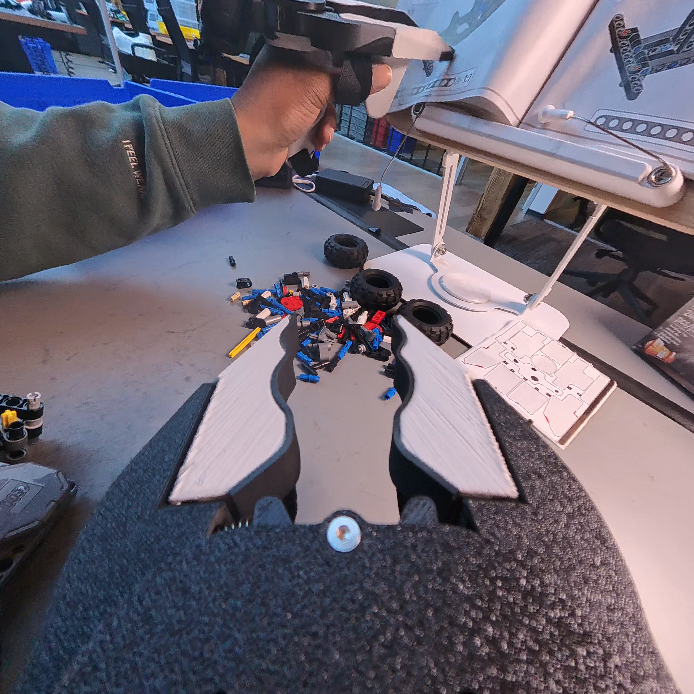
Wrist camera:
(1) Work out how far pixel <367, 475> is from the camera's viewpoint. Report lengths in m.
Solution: roughly 0.184 m
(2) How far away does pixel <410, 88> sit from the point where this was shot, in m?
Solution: roughly 0.274 m
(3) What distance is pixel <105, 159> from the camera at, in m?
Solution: roughly 0.212 m
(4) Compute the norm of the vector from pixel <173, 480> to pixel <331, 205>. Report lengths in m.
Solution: roughly 0.538 m
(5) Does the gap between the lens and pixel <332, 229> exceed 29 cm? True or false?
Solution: true
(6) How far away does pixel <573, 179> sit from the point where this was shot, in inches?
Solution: roughly 8.3 in
